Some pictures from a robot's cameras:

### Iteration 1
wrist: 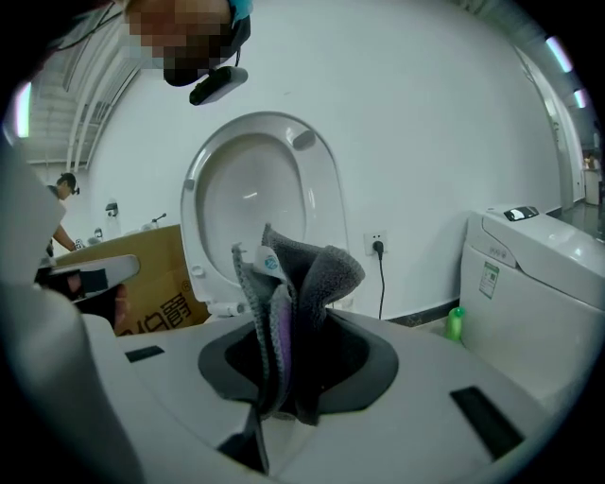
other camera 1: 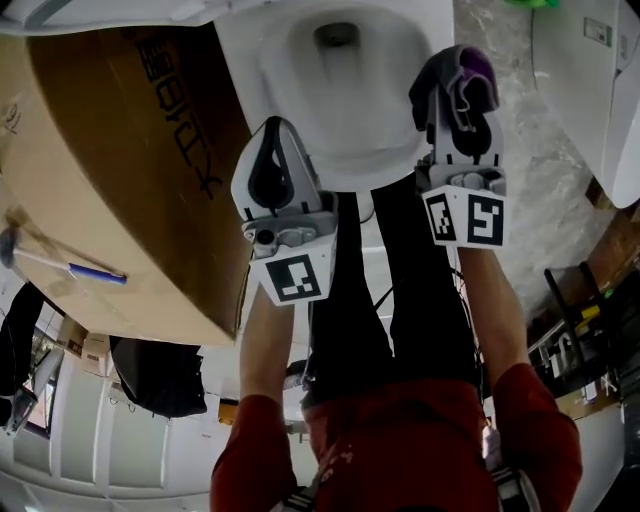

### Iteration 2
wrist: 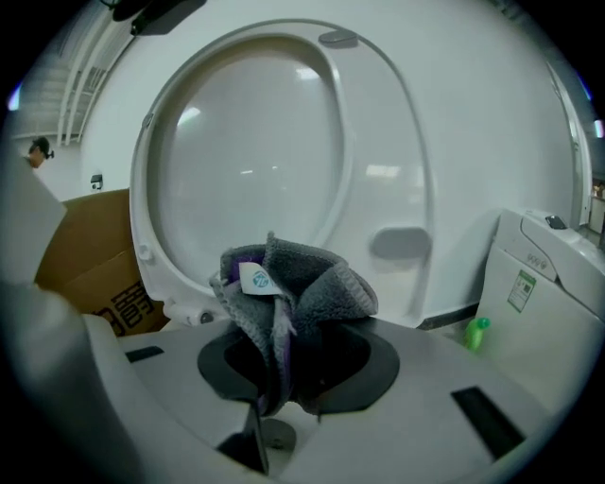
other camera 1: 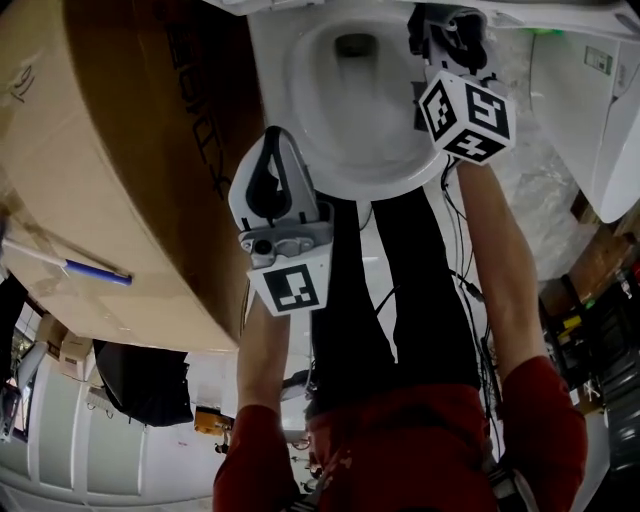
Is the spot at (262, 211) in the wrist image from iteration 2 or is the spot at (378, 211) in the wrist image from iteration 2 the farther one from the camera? Ranking the spot at (262, 211) in the wrist image from iteration 2 and the spot at (378, 211) in the wrist image from iteration 2 by depth, the farther comes out as the spot at (262, 211) in the wrist image from iteration 2.
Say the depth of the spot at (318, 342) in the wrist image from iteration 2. The estimated depth of the spot at (318, 342) in the wrist image from iteration 2 from the camera is 0.08 meters.
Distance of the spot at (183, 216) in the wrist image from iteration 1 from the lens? The distance between the lens and the spot at (183, 216) in the wrist image from iteration 1 is 0.27 meters.
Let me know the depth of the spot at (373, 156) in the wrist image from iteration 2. From the lens, the spot at (373, 156) in the wrist image from iteration 2 is about 0.08 meters away.
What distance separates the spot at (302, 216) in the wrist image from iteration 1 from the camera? The distance from the camera to the spot at (302, 216) in the wrist image from iteration 1 is 0.23 meters.
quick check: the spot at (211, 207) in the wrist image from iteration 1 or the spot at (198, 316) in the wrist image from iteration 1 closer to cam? Looking at the spot at (211, 207) in the wrist image from iteration 1 and the spot at (198, 316) in the wrist image from iteration 1, the camera sits closer to the spot at (211, 207) in the wrist image from iteration 1.
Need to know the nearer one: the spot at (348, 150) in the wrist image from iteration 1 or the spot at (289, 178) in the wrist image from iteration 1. Weighing the spot at (348, 150) in the wrist image from iteration 1 against the spot at (289, 178) in the wrist image from iteration 1 for camera distance, the nearer is the spot at (289, 178) in the wrist image from iteration 1.
